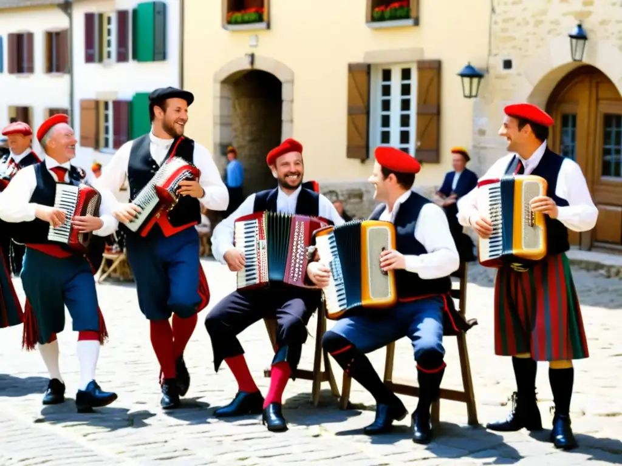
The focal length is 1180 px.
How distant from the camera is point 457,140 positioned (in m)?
16.5

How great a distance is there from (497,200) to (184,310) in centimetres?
184

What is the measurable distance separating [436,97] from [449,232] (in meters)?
10.9

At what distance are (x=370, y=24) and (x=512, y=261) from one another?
12397mm

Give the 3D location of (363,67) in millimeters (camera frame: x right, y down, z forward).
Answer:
(793, -2509, 17844)

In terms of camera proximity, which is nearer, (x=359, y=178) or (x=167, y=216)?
(x=167, y=216)

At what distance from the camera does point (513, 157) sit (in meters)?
5.93

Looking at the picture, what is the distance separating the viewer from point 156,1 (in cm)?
2216

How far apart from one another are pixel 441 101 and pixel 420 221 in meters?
11.1

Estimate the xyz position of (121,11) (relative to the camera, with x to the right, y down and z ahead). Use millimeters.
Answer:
(-3758, -4409, 23469)

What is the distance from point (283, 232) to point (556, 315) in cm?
153

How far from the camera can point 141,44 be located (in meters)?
22.9

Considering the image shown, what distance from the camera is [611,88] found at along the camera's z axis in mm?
14039

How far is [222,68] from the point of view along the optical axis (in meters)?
20.8

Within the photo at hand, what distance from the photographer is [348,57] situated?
59.8 feet

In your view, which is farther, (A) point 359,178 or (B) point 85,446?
(A) point 359,178

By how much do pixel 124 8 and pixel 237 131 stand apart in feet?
13.1

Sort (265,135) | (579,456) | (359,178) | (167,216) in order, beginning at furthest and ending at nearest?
1. (265,135)
2. (359,178)
3. (167,216)
4. (579,456)

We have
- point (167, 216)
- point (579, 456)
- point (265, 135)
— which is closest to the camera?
point (579, 456)

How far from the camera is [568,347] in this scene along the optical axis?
5.68m

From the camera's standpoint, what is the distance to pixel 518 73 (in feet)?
49.6

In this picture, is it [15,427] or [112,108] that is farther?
[112,108]

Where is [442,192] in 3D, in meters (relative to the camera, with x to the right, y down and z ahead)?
(1.59, -0.50, 14.28)
